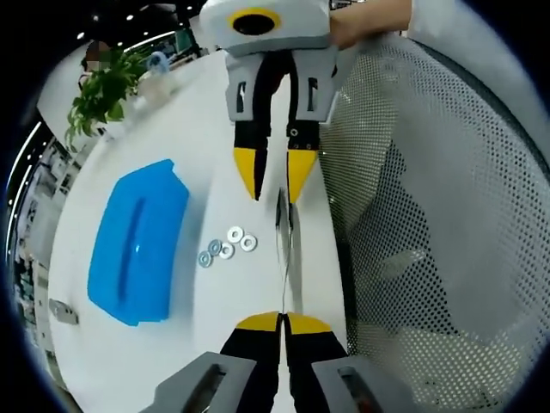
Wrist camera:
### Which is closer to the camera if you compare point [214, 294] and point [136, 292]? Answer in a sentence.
The closer one is point [136, 292].

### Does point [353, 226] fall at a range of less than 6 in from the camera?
No

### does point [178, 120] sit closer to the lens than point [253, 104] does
No

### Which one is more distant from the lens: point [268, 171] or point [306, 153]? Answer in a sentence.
That's point [268, 171].

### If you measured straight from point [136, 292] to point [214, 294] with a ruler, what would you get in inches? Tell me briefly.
~2.9 in

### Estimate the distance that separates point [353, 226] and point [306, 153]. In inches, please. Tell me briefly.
About 4.0 in apart.

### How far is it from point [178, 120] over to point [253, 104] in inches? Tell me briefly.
Somewhere around 12.4 in.

